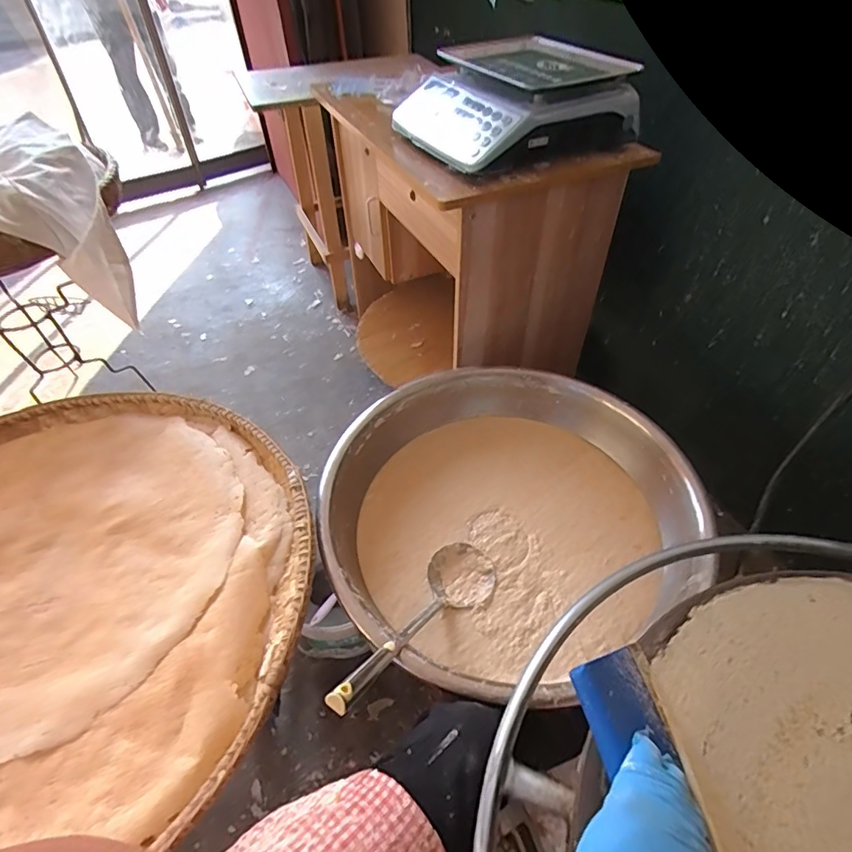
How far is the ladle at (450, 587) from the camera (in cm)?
68.4
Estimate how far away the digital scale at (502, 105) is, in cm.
86.8
